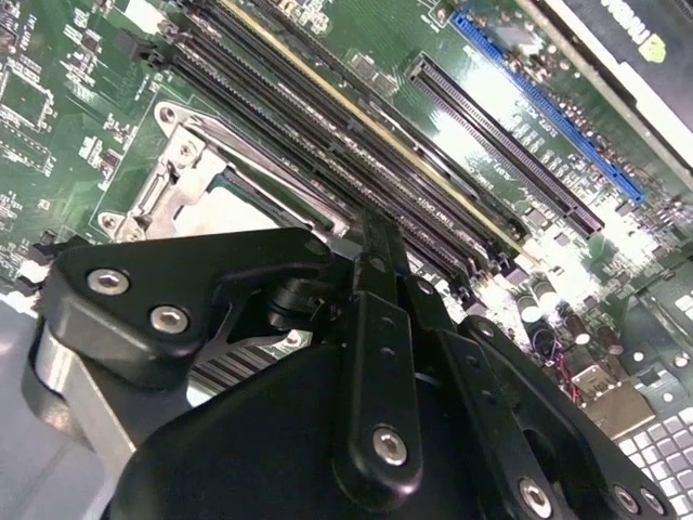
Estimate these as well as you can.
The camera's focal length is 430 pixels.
- For this image, determine the depth of point (x=271, y=443).
- around 6.3 centimeters
- For this image, determine the depth of point (x=602, y=478).
- around 7.9 centimeters
- For this image, determine the depth of point (x=524, y=380).
- around 10.1 centimeters
- For this image, determine the depth of point (x=377, y=69).
- around 14.4 centimeters
- For this image, determine the depth of point (x=554, y=449).
- around 9.2 centimeters
- For this image, determine the depth of point (x=129, y=275).
- around 7.5 centimeters
- Checking: how far is point (x=518, y=87) from my camera right now?
- around 14.1 centimeters
